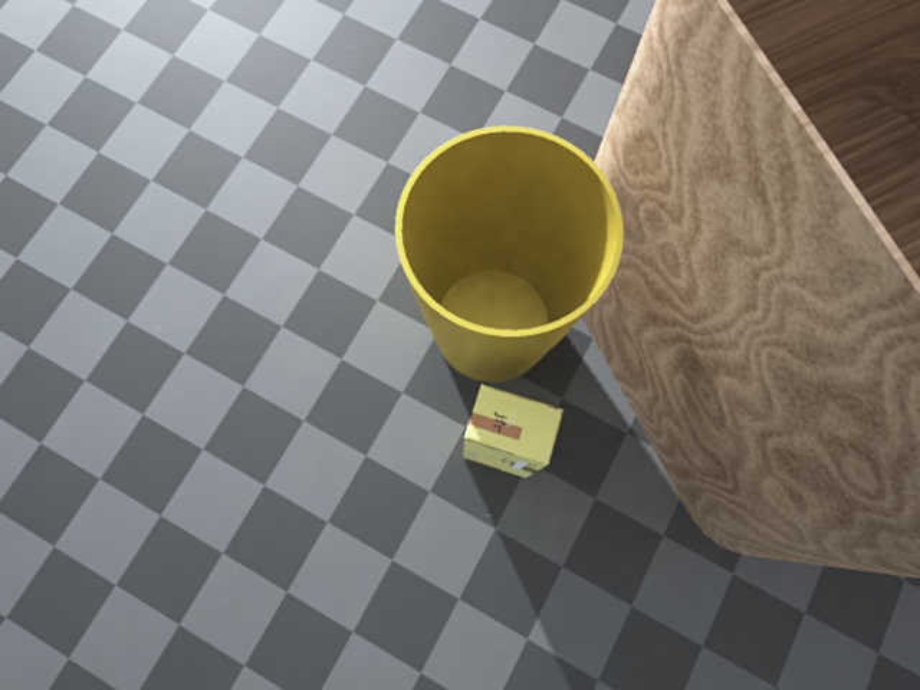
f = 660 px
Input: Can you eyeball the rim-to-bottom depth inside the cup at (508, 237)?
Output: 4.2 inches
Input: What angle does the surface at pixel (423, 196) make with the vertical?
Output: 3 deg
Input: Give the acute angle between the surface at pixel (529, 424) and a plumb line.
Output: 90 deg
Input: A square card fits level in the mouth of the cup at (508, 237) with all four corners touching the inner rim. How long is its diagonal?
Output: 2.7 inches
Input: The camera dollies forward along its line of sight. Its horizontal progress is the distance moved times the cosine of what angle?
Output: 75 deg
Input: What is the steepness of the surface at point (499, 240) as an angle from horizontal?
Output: 85 deg
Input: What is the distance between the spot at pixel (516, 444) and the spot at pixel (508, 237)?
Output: 4.0 inches
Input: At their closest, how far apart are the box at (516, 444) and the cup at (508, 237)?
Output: 0.4 inches
